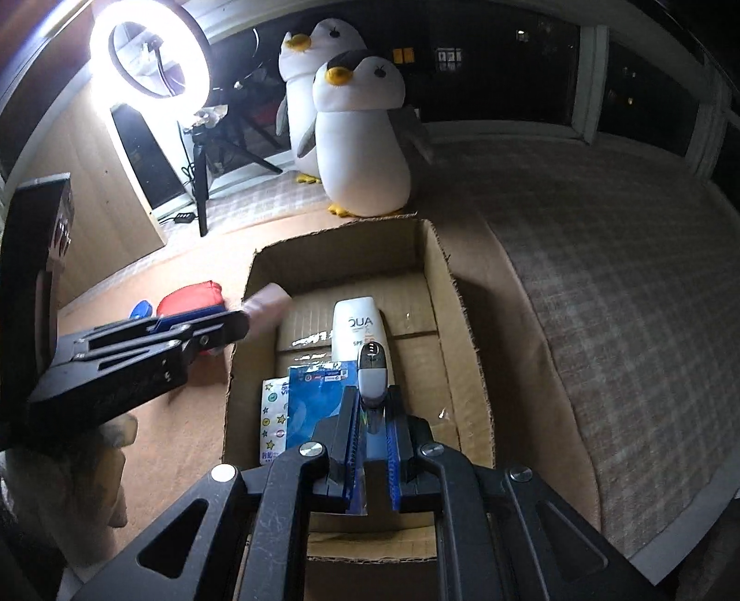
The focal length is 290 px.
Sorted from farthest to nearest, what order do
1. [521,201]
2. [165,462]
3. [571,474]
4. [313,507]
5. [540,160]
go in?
[540,160] → [521,201] → [165,462] → [571,474] → [313,507]

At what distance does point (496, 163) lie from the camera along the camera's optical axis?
401mm

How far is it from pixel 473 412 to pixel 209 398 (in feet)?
0.825

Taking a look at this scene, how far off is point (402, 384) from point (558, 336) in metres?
0.161

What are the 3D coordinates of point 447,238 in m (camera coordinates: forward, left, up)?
(0.315, -0.088, 0.096)

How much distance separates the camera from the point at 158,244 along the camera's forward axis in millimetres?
437

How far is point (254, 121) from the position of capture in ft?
1.344

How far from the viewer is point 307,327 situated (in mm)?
276

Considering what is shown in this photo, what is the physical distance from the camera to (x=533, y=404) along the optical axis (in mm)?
206

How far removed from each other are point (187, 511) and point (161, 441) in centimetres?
28.6

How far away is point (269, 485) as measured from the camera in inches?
2.37

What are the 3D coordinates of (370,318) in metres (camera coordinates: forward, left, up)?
(0.240, 0.001, 0.001)

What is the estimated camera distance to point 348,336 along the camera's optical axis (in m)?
0.232

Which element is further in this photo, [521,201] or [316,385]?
[521,201]

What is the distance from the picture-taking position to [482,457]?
15.3 centimetres

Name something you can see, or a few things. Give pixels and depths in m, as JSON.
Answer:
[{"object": "lighter", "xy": [373, 372], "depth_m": 0.088}, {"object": "white tube", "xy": [354, 326], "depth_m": 0.237}]

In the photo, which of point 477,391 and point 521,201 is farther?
point 521,201

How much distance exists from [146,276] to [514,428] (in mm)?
591
